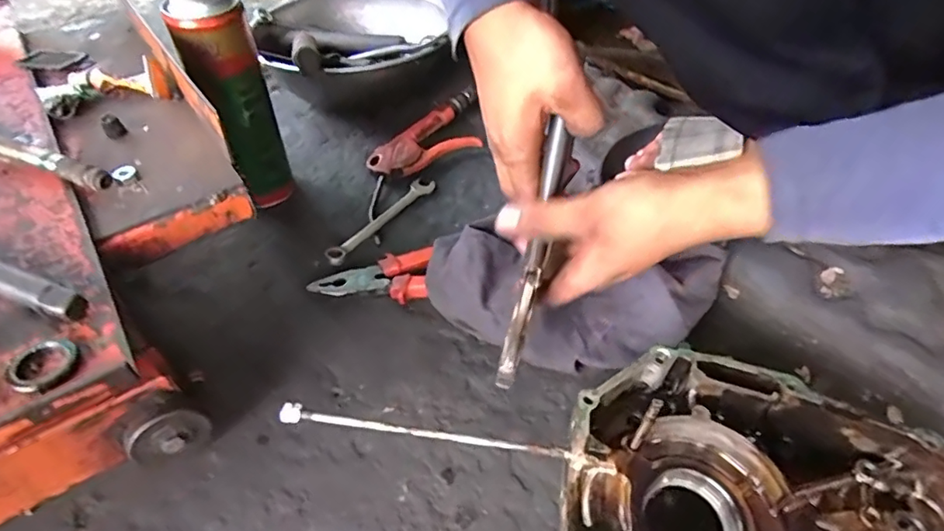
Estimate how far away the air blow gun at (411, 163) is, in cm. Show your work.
Edges: (471, 85), (370, 222)
Physical size ≈ 19.2 cm
Apparent size = √((471 - 370)² + (222 - 85)²) = 170 px
Focal length ≈ 550 px
Depth = focal length · physical size / apparent size = 550 · 19.2 / 170 = 62.1 cm
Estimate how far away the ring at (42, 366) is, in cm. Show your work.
Edges: (9, 385), (78, 347)
Physical size ≈ 3.5 cm
Apparent size = √((78 - 9)² + (385 - 347)²) = 79 px
Depth = focal length · physical size / apparent size = 550 · 3.5 / 79 = 24.4 cm
